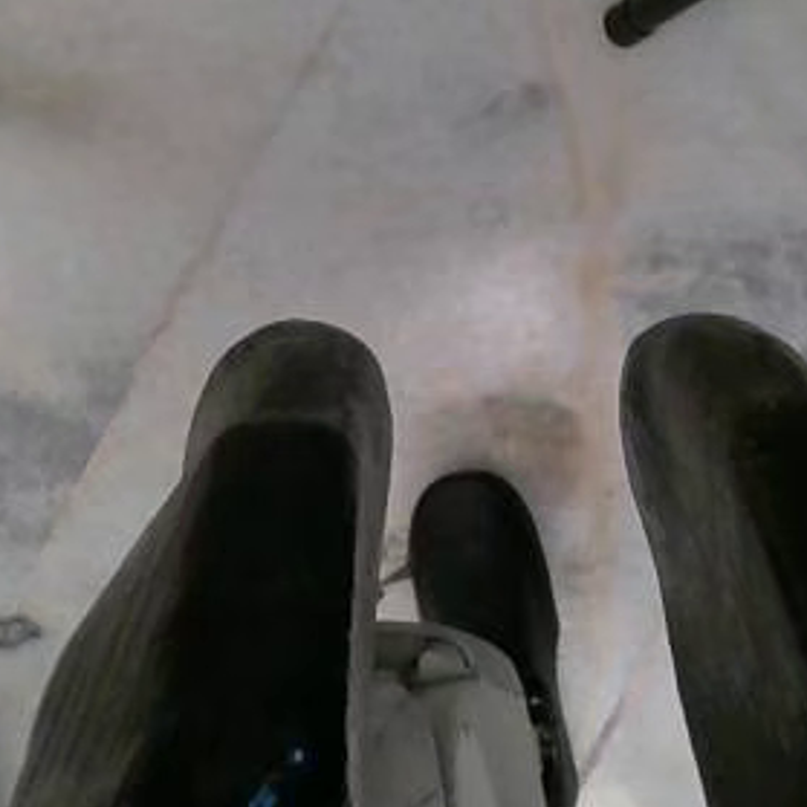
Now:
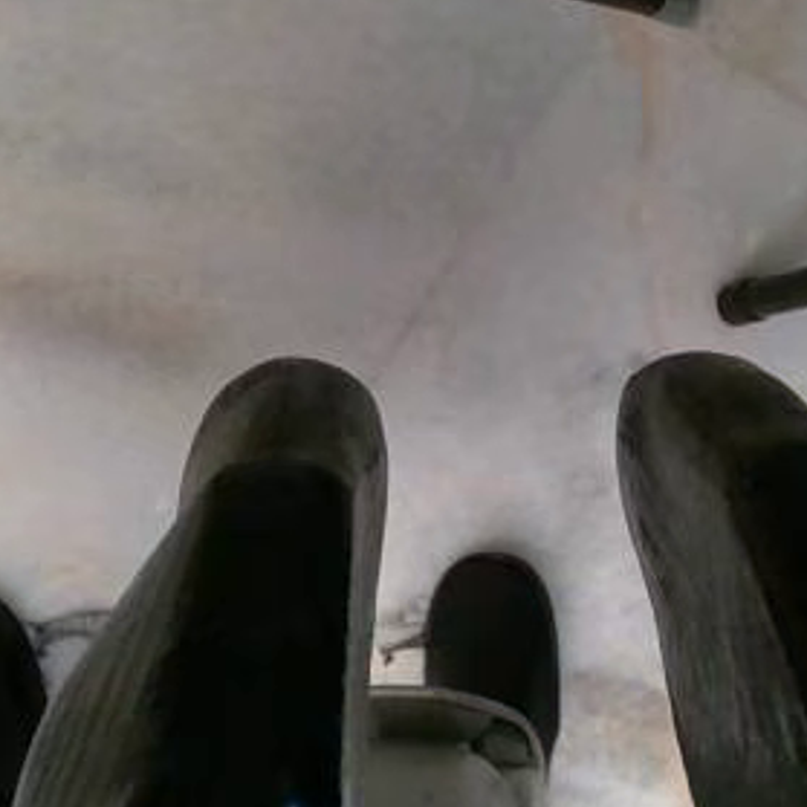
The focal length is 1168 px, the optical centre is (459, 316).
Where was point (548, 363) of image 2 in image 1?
[443, 96]
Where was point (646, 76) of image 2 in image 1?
out of view
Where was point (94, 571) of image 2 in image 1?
[4, 336]
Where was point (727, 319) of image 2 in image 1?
[616, 41]
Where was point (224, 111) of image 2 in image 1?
out of view
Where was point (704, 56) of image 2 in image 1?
out of view
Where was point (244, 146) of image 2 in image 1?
out of view
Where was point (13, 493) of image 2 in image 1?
out of view
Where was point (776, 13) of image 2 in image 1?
out of view
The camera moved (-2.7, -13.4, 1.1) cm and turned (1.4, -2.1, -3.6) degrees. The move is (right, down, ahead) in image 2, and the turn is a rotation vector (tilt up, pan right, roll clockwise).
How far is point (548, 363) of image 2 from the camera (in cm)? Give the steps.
In image 1: (443, 96)
Lens distortion: small
With the camera's turn undone = (443, 96) rotated by (-1.4, 2.1, 3.6) degrees = (499, 126)
Disparity in y = 126 - 363 = -237 px
Pixels from centre = 126 - 316 = -190 px
Depth = (focal length · move down - pixels from centre · move ahead) / disparity = (1168 · (-13.4) - (-190) · 1.1) / (-237) = (-15651.2 - (-209)) / (-237) = -15442.2 / (-237) = 65.2 cm
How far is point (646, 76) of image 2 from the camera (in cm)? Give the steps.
In image 1: out of view, so can't triangulate
Estimated depth ≈ 65.5 cm
